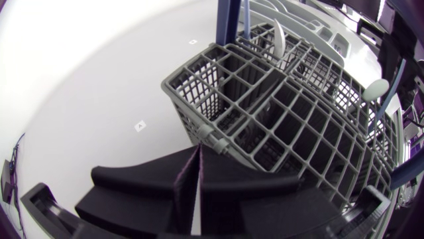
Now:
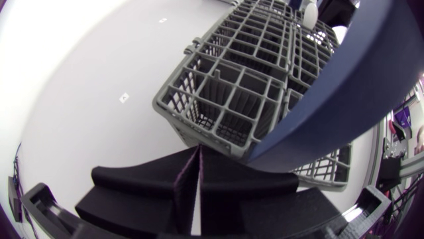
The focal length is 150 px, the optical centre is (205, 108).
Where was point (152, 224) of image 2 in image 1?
on the gripper
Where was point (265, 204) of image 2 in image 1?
on the gripper
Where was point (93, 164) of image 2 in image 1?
hidden
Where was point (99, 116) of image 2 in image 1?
[113, 137]
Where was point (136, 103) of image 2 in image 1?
[158, 133]
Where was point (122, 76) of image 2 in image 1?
[146, 96]
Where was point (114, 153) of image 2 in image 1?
hidden
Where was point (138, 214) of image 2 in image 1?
on the gripper
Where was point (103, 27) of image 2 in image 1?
[131, 36]
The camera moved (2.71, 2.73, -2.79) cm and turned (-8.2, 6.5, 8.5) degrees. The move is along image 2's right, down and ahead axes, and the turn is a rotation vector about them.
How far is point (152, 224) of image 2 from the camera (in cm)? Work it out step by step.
Match in image 1: it moves with the camera, so can't triangulate
Depth by eye ≈ 2.8 cm
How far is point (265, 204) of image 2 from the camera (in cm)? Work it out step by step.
Match in image 1: it moves with the camera, so can't triangulate
Depth by eye ≈ 3.3 cm
